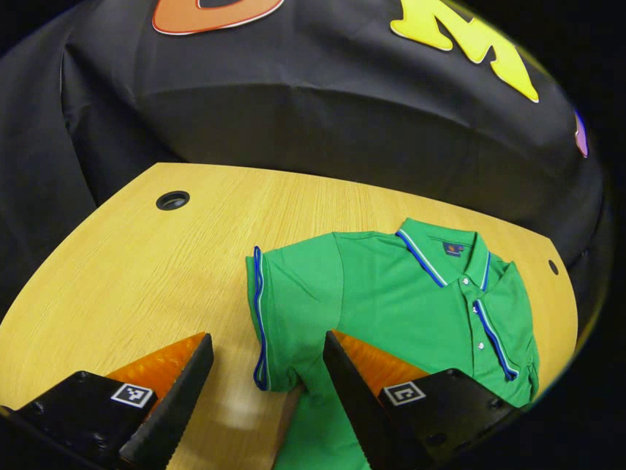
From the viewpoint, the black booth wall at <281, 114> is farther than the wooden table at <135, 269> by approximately 0.138 m.
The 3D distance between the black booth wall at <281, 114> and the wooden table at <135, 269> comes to 0.334 m.
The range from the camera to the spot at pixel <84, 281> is 0.162 m.
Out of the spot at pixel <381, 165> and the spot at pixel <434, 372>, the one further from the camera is the spot at pixel <381, 165>.
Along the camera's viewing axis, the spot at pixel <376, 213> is 0.345 m out.
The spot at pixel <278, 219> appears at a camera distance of 0.301 m.
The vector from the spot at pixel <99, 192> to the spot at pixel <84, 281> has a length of 0.448 m.
